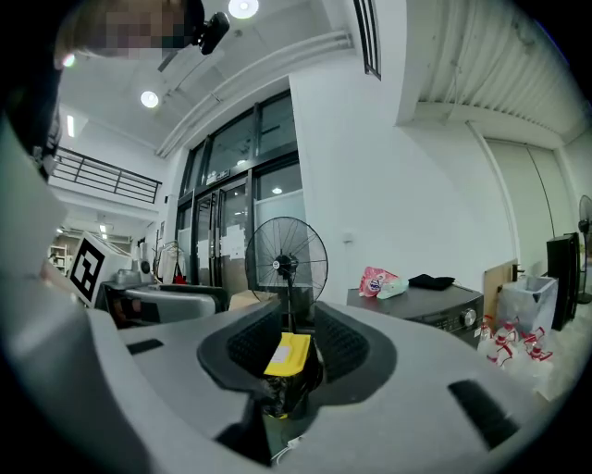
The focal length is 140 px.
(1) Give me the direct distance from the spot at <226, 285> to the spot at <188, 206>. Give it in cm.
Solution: about 236.3 cm
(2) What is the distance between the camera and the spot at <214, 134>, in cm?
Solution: about 311.8 cm
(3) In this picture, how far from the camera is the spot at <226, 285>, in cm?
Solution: about 208.1 cm
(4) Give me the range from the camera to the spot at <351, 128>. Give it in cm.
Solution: about 137.4 cm
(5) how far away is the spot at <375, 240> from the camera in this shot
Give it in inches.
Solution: about 45.8 in
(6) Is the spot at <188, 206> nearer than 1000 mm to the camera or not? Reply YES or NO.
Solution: NO
